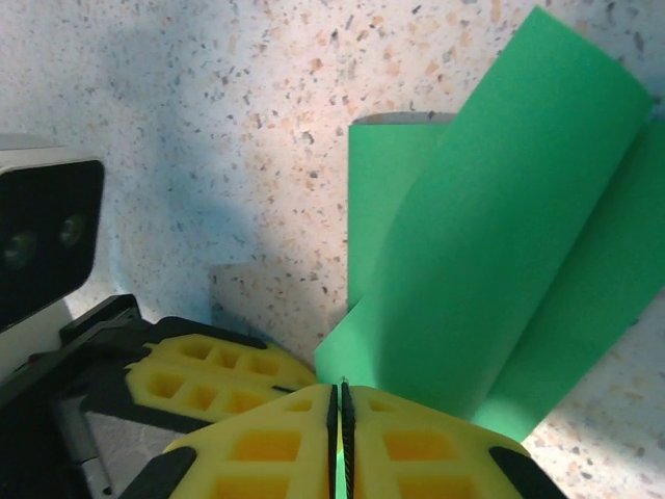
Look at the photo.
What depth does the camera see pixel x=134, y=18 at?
That's 16.1 centimetres.
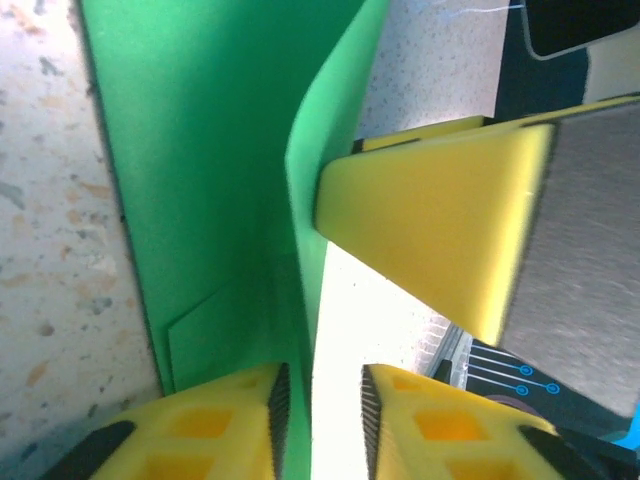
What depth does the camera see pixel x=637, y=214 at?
That's 6.0 centimetres.
